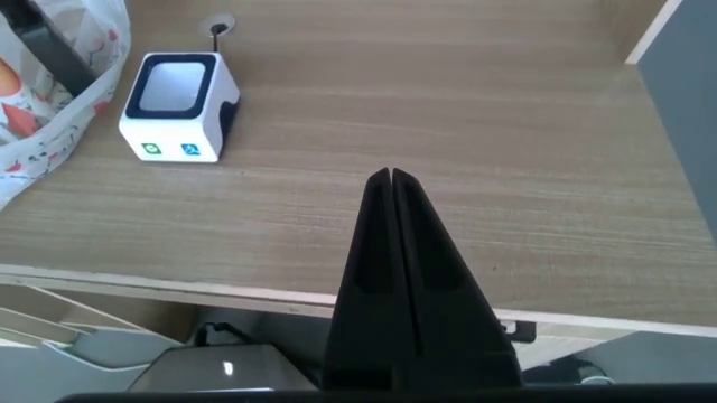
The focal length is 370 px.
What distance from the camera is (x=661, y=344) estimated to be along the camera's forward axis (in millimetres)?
1016

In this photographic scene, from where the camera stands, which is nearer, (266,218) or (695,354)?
(266,218)

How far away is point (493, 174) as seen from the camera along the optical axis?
0.406 meters

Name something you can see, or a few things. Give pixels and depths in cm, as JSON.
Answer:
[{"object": "scanner", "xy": [177, 106], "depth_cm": 39.0}]

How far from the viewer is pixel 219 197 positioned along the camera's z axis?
0.399 metres

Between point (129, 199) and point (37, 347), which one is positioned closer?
point (129, 199)

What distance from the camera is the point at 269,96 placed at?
1.574ft

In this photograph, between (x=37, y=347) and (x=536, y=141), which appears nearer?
(x=536, y=141)

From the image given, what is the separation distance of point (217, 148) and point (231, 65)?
0.551 ft

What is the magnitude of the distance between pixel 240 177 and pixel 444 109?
0.261 metres

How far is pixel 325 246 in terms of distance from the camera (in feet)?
1.196

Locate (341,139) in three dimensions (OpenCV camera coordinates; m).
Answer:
(-0.020, -0.071, 0.437)

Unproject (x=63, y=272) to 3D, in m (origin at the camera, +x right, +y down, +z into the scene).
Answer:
(-0.296, 0.074, 0.362)

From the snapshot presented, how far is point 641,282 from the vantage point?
33.6 cm

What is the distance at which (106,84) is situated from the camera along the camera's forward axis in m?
0.452

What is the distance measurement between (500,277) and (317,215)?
0.190 metres

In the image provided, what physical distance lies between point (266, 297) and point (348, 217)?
0.377 ft

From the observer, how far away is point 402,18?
0.567m
